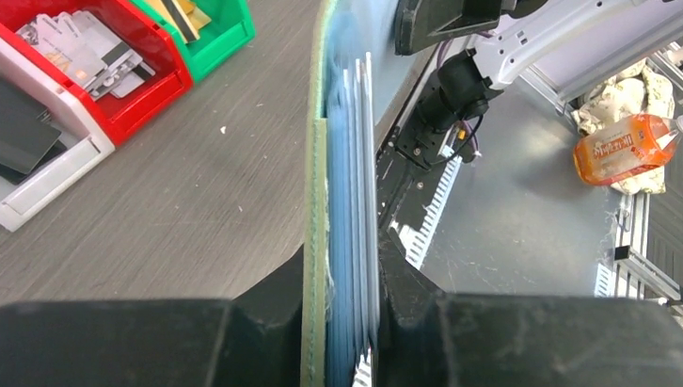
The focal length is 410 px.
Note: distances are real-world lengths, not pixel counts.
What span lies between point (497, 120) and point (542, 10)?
296 millimetres

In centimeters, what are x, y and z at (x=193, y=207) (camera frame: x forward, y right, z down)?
(48.0, -17.2, 1.6)

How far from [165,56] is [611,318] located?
1.715 ft

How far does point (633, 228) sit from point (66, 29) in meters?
1.02

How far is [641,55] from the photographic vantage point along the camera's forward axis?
719 mm

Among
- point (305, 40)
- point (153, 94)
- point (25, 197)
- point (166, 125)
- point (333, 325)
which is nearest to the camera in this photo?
point (333, 325)

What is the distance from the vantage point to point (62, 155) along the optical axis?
0.40m

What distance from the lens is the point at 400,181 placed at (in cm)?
61.3

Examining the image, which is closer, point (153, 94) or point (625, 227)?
point (153, 94)

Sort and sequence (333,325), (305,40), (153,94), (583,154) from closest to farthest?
1. (333,325)
2. (153,94)
3. (305,40)
4. (583,154)

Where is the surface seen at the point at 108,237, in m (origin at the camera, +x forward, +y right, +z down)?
(0.435, -0.245, 0.046)

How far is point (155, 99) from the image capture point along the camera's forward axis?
1.524 feet

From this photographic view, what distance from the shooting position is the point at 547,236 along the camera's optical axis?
706 millimetres

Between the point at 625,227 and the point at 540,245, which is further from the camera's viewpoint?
the point at 625,227

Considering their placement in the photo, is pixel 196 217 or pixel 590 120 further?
pixel 590 120

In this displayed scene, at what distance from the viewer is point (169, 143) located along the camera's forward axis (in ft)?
1.61

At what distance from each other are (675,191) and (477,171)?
2.80 meters

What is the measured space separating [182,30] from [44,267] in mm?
320

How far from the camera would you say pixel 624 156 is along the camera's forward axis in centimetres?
71.3

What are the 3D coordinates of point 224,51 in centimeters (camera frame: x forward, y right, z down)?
(52.4, -15.1, -18.4)

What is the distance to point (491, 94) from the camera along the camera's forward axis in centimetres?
55.7

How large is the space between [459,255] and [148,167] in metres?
0.44

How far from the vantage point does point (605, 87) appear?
0.81 meters
